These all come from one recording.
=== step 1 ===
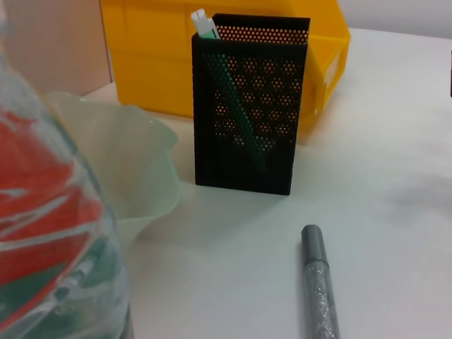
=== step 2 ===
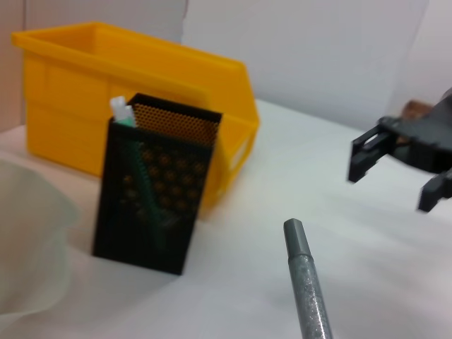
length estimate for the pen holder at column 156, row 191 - 0.130 meters
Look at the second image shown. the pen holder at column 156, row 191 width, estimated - 0.069 meters
